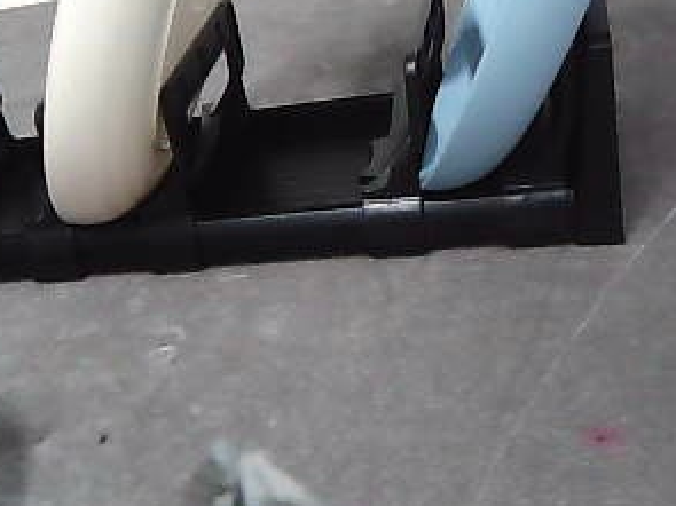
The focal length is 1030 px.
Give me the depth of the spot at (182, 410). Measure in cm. Roughly 35.2 cm from the viewpoint.
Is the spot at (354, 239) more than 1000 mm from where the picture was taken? no
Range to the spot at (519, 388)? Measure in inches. 13.0 in or so.
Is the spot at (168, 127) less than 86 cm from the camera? yes
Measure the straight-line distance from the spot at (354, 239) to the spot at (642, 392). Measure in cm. It's about 13.4 cm.
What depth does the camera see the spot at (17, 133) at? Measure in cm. It's about 60.1 cm away.
